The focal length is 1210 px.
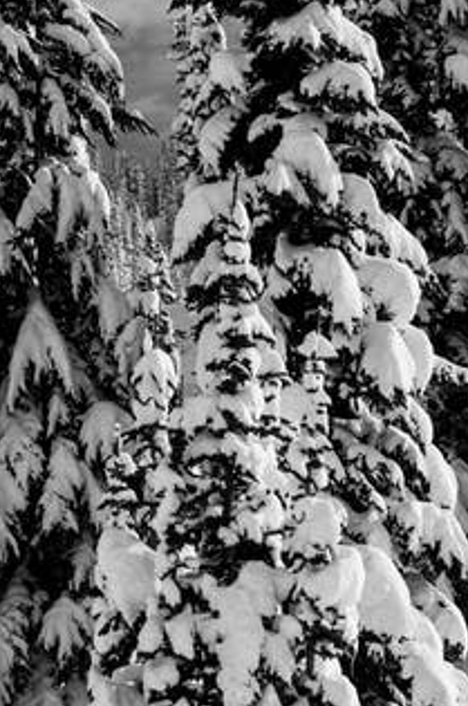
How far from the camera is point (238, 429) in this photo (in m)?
10.6

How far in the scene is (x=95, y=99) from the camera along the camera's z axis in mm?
21684

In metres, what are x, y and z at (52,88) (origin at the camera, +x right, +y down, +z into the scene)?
(-3.17, -4.62, 20.98)

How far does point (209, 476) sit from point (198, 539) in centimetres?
55

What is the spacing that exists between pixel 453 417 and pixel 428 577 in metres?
5.04

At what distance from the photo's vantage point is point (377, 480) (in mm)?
14535

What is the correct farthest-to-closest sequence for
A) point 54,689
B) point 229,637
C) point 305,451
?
1. point 54,689
2. point 305,451
3. point 229,637

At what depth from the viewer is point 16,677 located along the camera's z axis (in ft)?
61.0

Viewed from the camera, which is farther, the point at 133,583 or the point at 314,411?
the point at 314,411

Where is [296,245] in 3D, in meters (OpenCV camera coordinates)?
(0.79, -1.37, 15.58)

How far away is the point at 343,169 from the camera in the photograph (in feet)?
54.4

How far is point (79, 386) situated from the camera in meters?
20.1

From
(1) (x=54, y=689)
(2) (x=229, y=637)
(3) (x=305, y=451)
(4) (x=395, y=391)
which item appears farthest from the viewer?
(1) (x=54, y=689)

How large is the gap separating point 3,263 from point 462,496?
326 inches

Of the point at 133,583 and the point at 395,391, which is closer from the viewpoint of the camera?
the point at 133,583

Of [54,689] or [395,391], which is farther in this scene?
[54,689]

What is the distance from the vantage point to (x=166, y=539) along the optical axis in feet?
34.0

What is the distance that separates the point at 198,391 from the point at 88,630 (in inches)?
344

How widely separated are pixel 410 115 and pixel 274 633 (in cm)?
1322

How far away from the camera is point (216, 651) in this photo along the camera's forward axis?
990 centimetres

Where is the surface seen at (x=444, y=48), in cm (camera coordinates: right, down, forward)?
(349, -508, 2064)

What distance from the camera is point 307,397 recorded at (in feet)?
42.4

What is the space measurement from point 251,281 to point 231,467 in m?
1.90
